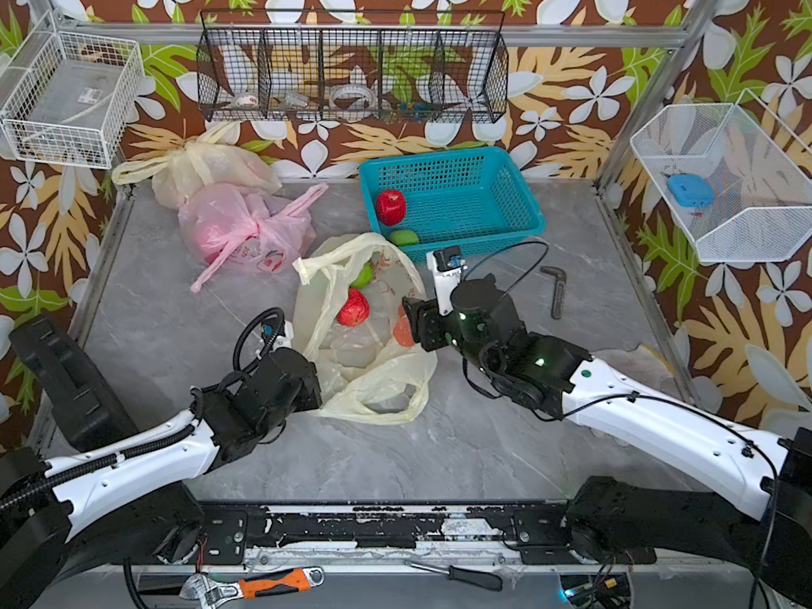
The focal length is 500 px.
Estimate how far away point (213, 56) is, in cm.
96.2
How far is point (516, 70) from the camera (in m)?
1.031
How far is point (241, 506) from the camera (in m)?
0.790
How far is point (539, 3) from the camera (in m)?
0.917
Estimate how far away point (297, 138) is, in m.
1.175
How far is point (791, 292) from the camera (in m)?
0.740
